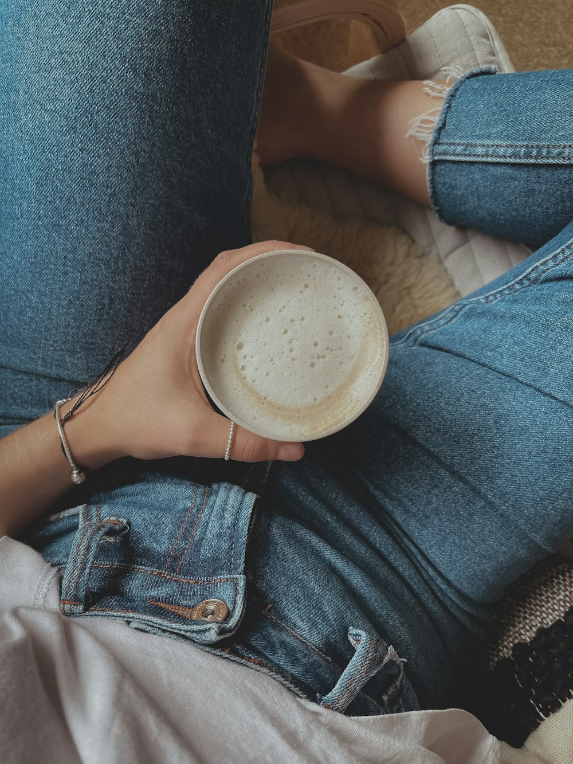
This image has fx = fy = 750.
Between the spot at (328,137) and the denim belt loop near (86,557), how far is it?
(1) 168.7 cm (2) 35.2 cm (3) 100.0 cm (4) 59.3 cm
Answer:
2
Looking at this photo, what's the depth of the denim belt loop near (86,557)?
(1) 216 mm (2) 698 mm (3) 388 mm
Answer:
3
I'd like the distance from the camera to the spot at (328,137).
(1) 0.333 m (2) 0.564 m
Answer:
2
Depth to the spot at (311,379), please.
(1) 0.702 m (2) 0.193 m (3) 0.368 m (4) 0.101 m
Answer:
3
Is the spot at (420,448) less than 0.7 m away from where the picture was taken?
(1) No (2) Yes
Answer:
2
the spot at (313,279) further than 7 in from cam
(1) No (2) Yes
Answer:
2
